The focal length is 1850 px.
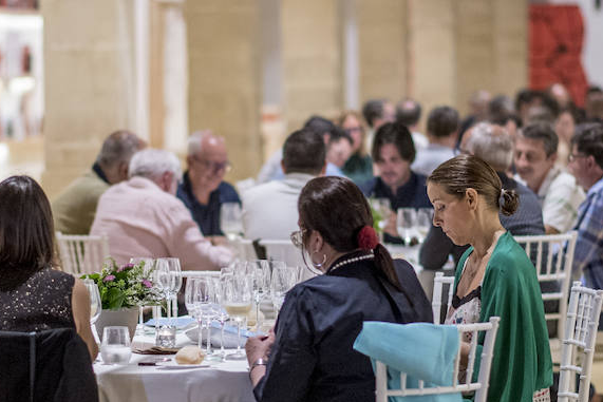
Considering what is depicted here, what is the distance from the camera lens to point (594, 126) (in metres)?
8.31

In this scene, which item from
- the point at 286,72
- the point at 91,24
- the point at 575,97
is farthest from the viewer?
the point at 575,97

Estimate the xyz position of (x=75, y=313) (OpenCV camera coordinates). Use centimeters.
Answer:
(-57, 29, 468)

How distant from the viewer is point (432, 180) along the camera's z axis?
534 centimetres

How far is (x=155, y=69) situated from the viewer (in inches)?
1259

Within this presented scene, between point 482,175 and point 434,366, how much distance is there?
0.90m

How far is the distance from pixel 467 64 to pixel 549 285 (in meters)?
20.7

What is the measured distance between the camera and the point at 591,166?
27.1 feet

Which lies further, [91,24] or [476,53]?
[476,53]

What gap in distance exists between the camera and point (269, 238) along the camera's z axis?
839 cm

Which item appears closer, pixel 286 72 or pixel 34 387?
pixel 34 387

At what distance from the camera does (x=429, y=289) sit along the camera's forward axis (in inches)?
327

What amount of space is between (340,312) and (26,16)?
19304 millimetres

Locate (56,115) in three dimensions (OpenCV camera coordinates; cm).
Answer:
(-183, -64, 1385)

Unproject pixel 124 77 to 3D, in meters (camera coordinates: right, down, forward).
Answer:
(-1.32, -0.92, 13.81)

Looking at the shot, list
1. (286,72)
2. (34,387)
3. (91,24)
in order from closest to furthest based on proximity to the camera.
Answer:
(34,387) < (91,24) < (286,72)

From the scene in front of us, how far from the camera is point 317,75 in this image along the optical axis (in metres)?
19.4

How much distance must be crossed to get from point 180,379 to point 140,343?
0.44 m

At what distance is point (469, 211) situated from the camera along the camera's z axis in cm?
527

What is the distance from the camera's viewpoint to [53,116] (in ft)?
45.5

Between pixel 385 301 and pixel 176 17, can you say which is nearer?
pixel 385 301

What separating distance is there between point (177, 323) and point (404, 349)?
3.87ft

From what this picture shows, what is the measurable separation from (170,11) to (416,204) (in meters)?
24.0
